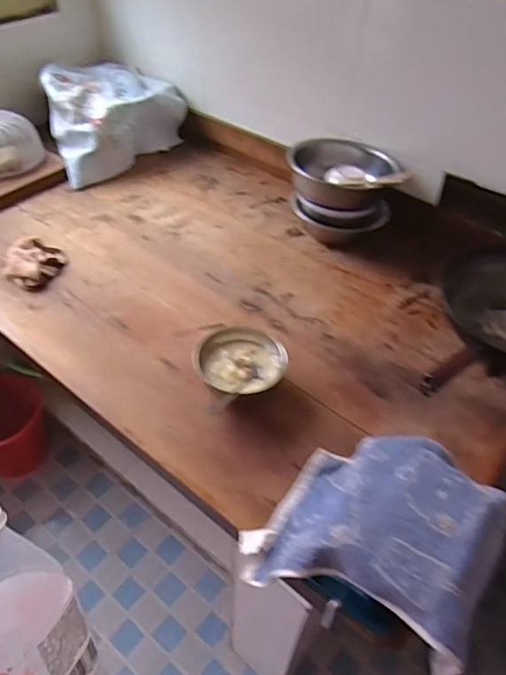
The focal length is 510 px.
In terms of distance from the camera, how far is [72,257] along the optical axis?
1.121 metres

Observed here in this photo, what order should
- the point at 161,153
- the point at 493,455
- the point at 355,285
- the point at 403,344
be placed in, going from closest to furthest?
the point at 493,455, the point at 403,344, the point at 355,285, the point at 161,153

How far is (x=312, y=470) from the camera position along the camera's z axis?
0.788m

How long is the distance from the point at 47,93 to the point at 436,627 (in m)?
1.419

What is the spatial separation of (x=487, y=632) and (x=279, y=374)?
920mm

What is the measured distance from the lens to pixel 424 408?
874mm

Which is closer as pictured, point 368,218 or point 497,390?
point 497,390

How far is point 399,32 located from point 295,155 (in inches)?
12.42

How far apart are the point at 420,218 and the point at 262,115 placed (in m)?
0.571

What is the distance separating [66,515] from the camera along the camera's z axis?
4.737 ft

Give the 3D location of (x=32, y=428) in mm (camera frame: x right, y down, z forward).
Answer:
(-666, 275, 1514)

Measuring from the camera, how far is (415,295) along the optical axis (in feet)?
3.595

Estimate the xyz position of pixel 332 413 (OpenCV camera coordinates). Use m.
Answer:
(0.136, 0.130, 0.868)

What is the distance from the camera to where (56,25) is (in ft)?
4.838

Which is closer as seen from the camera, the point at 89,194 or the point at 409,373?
the point at 409,373

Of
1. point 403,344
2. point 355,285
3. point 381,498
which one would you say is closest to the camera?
point 381,498

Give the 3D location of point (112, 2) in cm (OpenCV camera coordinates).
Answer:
(-39.8, -94.7, 148.0)

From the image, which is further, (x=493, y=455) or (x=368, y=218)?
(x=368, y=218)

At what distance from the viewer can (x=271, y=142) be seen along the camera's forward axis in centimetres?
143.5

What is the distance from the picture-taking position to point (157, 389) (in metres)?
0.898

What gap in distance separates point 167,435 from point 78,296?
389 mm

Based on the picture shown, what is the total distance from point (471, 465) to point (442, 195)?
0.612 m

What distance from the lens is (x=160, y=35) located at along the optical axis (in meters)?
1.491
